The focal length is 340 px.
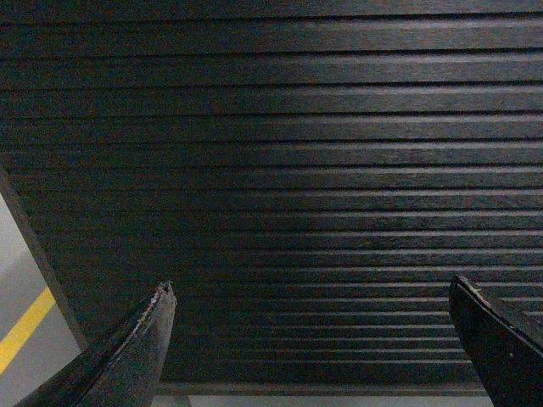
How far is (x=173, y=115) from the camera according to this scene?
0.28 m

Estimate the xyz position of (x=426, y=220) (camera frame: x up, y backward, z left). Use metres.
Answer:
(-0.009, -0.323, -0.139)

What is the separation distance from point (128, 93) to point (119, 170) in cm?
6.7

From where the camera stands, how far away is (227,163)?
299 mm

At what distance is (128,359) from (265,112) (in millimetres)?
232

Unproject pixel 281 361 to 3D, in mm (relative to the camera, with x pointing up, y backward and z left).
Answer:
(-191, -427, -2)

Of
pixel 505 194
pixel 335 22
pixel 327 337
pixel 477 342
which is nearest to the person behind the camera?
pixel 477 342

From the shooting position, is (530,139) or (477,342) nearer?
(477,342)

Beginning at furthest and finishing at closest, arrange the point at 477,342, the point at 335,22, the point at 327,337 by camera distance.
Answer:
the point at 327,337
the point at 335,22
the point at 477,342

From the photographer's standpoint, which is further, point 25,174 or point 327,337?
point 327,337

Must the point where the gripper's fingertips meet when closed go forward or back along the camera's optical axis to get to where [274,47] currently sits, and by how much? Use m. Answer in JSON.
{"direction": "forward", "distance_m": 0.150}

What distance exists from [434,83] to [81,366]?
0.955 feet

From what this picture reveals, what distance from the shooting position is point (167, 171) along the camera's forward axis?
0.30 meters

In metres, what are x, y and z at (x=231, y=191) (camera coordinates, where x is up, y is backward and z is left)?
(0.018, -0.311, 0.044)

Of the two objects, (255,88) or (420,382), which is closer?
(255,88)

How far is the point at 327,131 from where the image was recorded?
0.930 ft

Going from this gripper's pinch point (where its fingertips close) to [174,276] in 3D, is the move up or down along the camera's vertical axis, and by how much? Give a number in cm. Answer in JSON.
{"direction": "down", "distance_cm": 4.6}

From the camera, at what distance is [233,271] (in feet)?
1.17

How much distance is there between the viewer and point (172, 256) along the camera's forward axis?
13.42 inches

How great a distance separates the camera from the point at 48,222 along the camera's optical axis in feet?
1.09

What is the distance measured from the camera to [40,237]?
34.1cm

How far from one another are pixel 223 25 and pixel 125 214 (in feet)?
0.63

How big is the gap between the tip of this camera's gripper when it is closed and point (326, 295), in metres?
0.28

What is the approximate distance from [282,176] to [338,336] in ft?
0.71

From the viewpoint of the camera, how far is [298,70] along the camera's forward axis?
10.24 inches

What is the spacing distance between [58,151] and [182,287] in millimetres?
168

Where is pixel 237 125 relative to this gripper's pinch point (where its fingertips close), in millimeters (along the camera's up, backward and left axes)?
(94, -181, 44)
